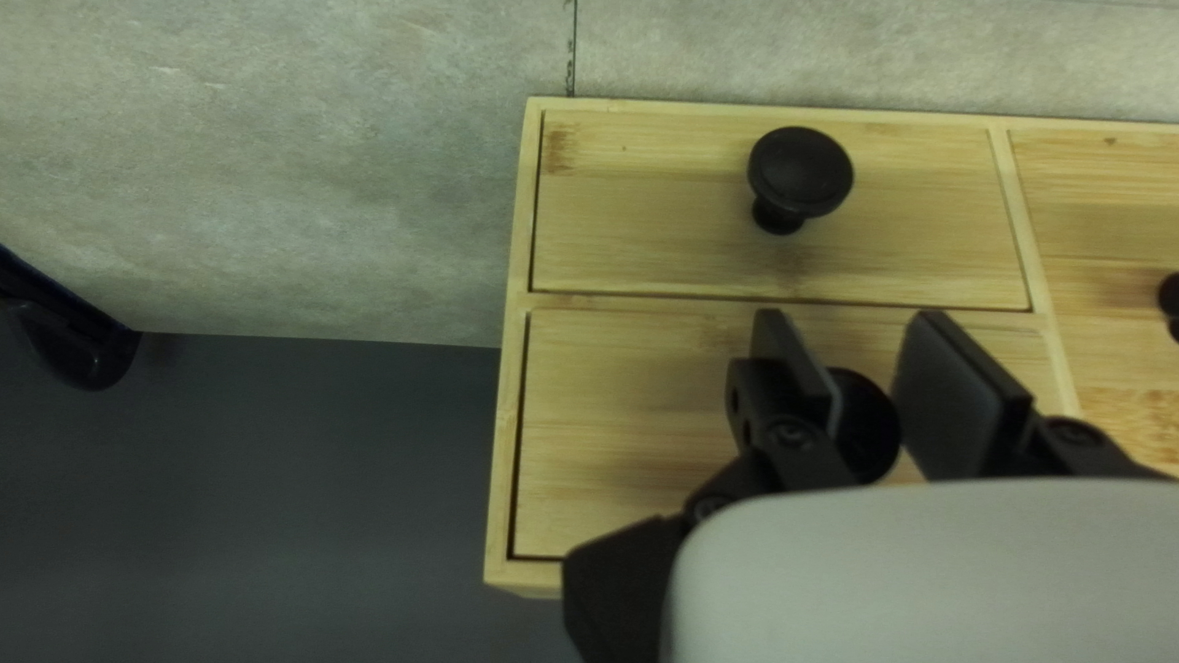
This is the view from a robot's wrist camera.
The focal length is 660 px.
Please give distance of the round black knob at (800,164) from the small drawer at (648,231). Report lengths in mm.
48
